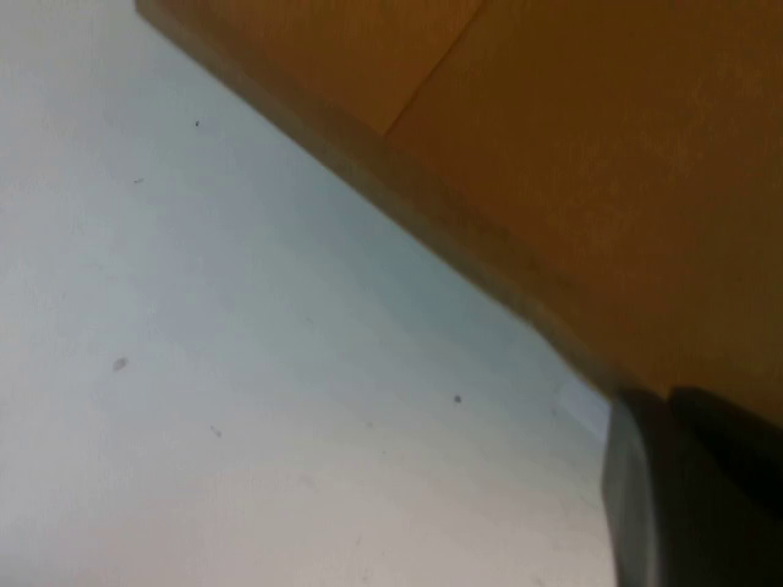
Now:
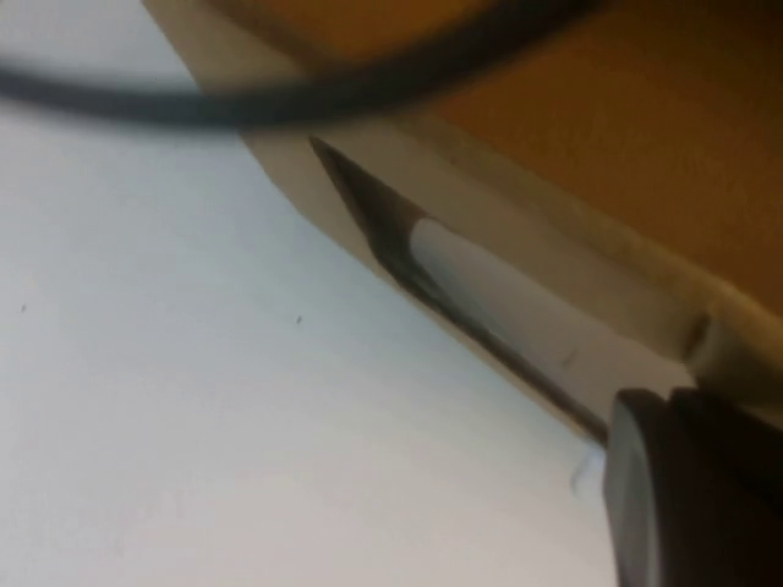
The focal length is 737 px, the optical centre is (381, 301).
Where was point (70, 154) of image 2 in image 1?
out of view
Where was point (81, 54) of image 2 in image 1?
out of view
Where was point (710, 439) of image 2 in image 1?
on the gripper
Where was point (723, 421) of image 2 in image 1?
on the gripper
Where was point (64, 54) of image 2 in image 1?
out of view
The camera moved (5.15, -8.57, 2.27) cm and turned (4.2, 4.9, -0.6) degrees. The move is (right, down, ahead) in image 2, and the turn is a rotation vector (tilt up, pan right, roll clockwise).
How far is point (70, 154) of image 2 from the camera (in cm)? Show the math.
Match in image 1: out of view, so can't triangulate
Depth ≈ 49.1 cm
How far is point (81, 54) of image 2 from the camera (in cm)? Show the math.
Match in image 1: out of view, so can't triangulate
Depth ≈ 52.4 cm
